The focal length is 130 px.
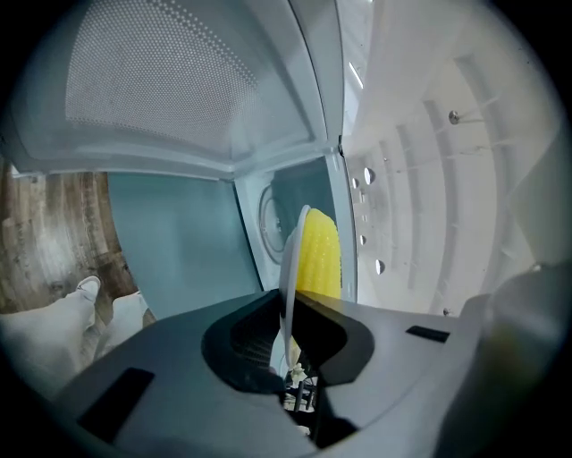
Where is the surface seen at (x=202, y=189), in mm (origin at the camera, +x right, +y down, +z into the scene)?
(-158, -73, 229)

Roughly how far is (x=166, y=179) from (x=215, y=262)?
17.1 centimetres

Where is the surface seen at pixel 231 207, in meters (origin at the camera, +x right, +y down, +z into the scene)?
(-0.125, -0.048, 0.303)

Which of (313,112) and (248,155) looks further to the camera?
(248,155)

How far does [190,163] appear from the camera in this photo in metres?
0.158

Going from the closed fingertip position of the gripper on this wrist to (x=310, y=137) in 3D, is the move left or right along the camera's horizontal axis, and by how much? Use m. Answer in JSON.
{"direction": "right", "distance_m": 0.027}

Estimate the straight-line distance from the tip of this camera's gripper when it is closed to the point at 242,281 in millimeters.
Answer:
235

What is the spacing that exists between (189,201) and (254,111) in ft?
0.592

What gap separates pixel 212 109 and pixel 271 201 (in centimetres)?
30.8

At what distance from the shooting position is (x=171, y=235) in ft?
0.552

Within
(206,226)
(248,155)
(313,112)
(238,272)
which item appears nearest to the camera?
(313,112)

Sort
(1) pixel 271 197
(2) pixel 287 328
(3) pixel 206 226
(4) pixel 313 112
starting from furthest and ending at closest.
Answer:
(1) pixel 271 197, (3) pixel 206 226, (4) pixel 313 112, (2) pixel 287 328

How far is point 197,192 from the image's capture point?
0.220 m

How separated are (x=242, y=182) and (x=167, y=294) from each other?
25.7 cm

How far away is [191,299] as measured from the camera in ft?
0.592

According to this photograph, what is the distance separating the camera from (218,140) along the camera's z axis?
5.45 inches

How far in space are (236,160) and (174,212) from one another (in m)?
0.131

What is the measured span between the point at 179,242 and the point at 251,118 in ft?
0.657

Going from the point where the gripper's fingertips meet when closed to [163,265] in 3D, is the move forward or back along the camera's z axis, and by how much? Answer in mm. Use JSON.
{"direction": "forward", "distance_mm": 40}

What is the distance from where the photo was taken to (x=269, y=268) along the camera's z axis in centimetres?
34.2

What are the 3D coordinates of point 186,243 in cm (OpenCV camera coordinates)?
(-16.1, 2.7, 19.1)

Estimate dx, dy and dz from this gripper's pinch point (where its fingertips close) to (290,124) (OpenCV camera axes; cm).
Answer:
(-0.1, -17.3, 2.6)

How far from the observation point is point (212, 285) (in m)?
0.224

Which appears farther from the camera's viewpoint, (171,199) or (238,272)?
(238,272)

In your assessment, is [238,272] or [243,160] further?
[238,272]

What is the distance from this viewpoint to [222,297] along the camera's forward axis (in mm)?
239

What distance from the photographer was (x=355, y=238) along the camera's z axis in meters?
0.241
